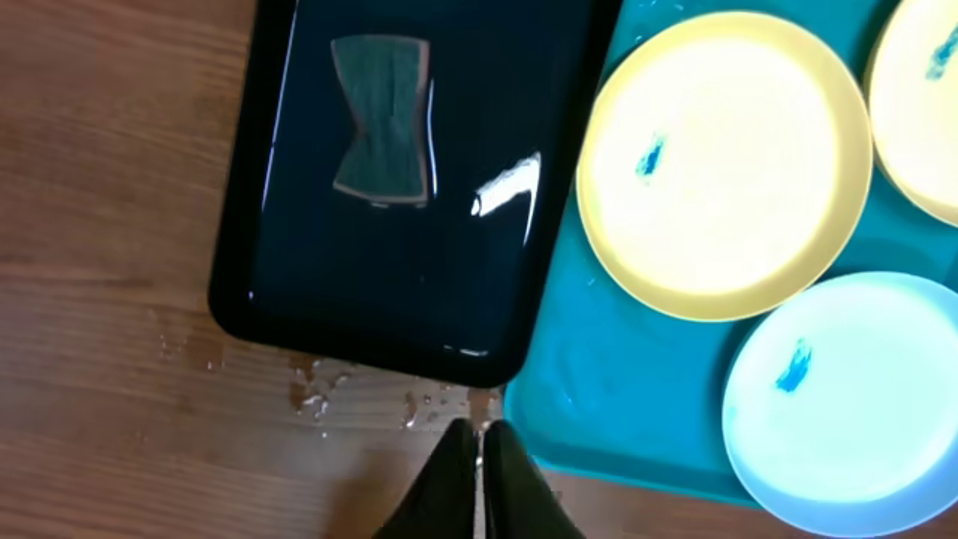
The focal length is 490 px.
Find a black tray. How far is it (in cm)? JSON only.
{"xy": [383, 282], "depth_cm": 31.6}
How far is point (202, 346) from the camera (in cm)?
31.7
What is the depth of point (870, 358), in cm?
34.2
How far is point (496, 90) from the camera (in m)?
0.298
